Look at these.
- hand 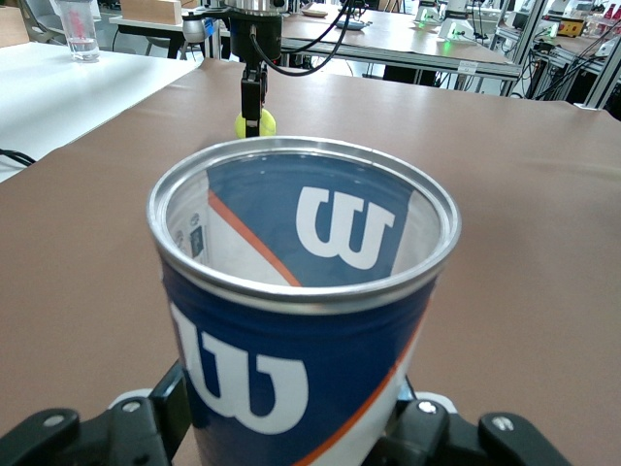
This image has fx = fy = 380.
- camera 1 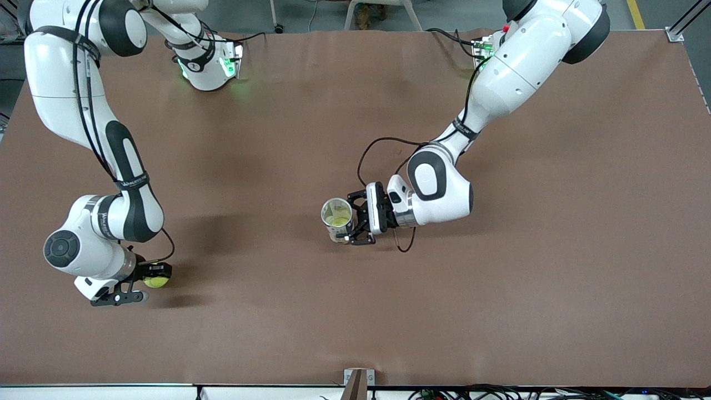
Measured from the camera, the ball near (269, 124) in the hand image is 23.8 inches away.
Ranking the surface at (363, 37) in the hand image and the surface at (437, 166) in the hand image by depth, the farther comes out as the surface at (363, 37) in the hand image.
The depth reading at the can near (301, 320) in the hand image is 3.1 inches.
